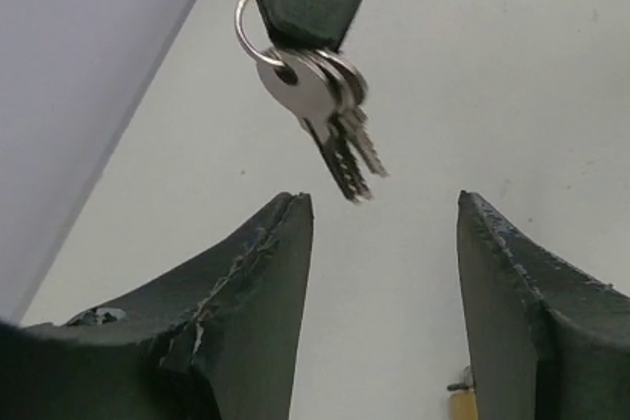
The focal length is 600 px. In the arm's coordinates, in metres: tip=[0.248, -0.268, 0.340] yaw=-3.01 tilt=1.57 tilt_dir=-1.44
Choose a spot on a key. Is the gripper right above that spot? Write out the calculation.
Key: pixel (305, 87)
Spot straight below the gripper: (381, 207)
Error right in the image ≈ 0.002 m
Error up in the image ≈ -0.002 m
Image right, in the arm's axes = (cos(yaw), sin(yaw)) = (cos(-3.01), sin(-3.01)) = (-0.991, -0.131)
Image up, in the arm's axes = (-sin(yaw), cos(yaw)) = (0.131, -0.991)
Move = error right × image right + error up × image up = 0.002 × (-0.991, -0.131) + (-0.002) × (0.131, -0.991) = (-0.002, 0.002) m
Goal = tip + move = (0.248, -0.268) + (-0.002, 0.002) = (0.246, -0.266) m
Length of the move = √((-0.002)² + 0.002²) = 0.003 m
Lined up (within 0.02 m)? 0.003 < 0.02, so yes
